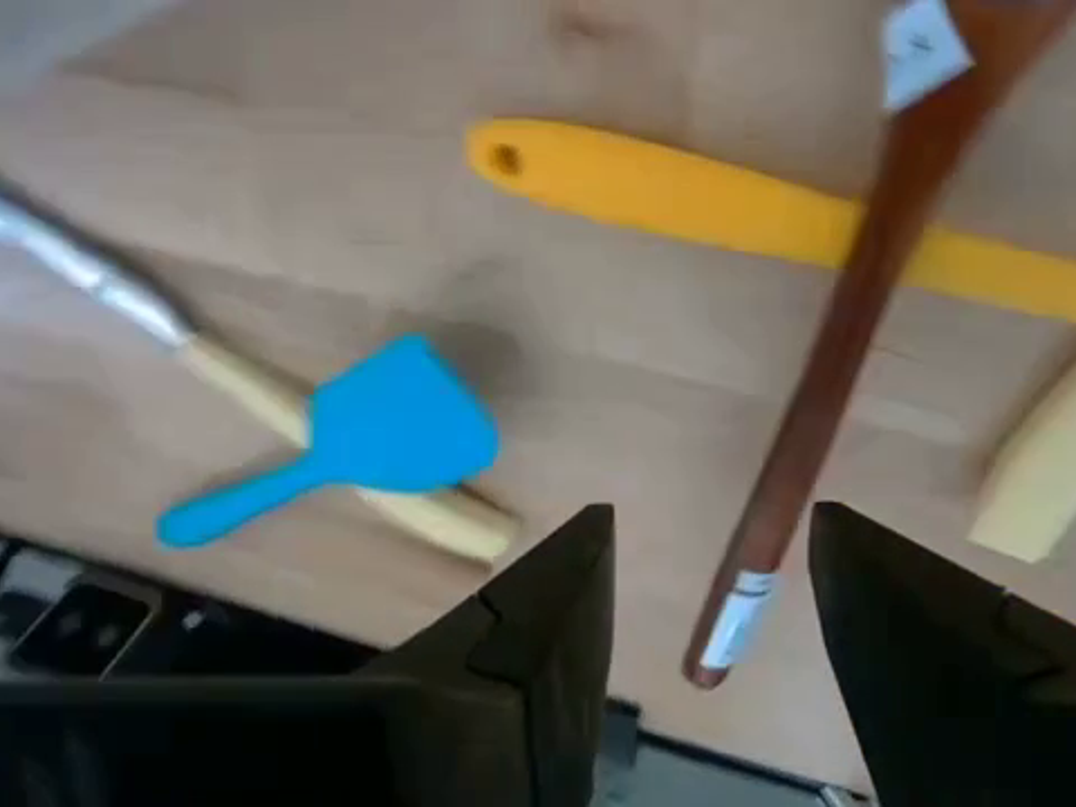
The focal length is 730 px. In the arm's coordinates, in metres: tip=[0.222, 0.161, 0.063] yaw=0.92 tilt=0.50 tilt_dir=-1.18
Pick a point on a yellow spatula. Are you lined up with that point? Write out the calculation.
Yellow spatula: at (819, 214)
Where the gripper would land: (769, 297)
Gap right in the picture ≈ 0.008 m
Gap up in the picture ≈ 0.025 m
Picture right, in the arm's axes = (cos(yaw), sin(yaw)) = (cos(0.92), sin(0.92)) = (0.606, 0.796)
Picture up, in the arm's axes = (-sin(yaw), cos(yaw)) = (-0.796, 0.606)
Move = gap right × picture right + gap up × picture up = 0.008 × (0.606, 0.796) + 0.025 × (-0.796, 0.606) = (-0.015, 0.022) m
New position = tip + move = (0.222, 0.161) + (-0.015, 0.022) = (0.207, 0.183) m
Distance to move = √((-0.015)² + 0.022²) = 0.027 m
Lined up (within 0.02 m)? 0.027 ≥ 0.02, so no
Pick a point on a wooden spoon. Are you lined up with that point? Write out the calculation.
Wooden spoon: at (861, 314)
Where the gripper would land: (769, 297)
Gap right in the picture ≈ 0.019 m
Gap up in the picture ≈ 0.010 m, after correcting for the viewing angle (in raw pixels, the point is below the landing spot)
Picture right, in the arm's axes = (cos(yaw), sin(yaw)) = (cos(0.92), sin(0.92)) = (0.606, 0.796)
Picture up, in the arm's axes = (-sin(yaw), cos(yaw)) = (-0.796, 0.606)
Move = gap right × picture right + gap up × picture up = 0.019 × (0.606, 0.796) + 0.010 × (-0.796, 0.606) = (0.004, 0.021) m
New position = tip + move = (0.222, 0.161) + (0.004, 0.021) = (0.226, 0.182) m
Distance to move = √(0.004² + 0.021²) = 0.021 m
Lined up (within 0.02 m)? 0.021 ≥ 0.02, so no
